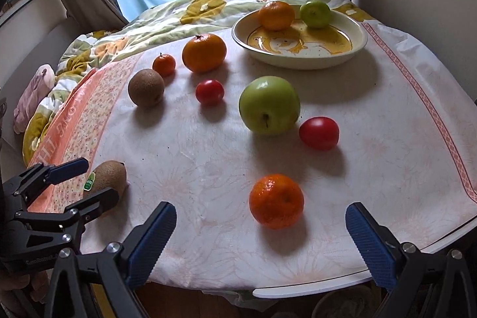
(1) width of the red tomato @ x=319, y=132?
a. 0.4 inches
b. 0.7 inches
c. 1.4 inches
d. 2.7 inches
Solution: c
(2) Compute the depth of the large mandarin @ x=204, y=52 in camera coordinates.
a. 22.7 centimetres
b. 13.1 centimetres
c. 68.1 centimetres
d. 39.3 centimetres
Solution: a
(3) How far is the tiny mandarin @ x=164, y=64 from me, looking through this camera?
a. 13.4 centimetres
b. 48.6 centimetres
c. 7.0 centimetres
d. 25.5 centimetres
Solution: d
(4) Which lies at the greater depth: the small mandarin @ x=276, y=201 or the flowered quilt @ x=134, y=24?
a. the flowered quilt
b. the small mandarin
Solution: a
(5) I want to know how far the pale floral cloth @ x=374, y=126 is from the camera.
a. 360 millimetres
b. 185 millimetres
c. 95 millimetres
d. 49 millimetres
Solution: b
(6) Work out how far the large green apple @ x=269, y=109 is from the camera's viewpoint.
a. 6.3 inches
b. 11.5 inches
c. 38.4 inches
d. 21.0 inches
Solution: a
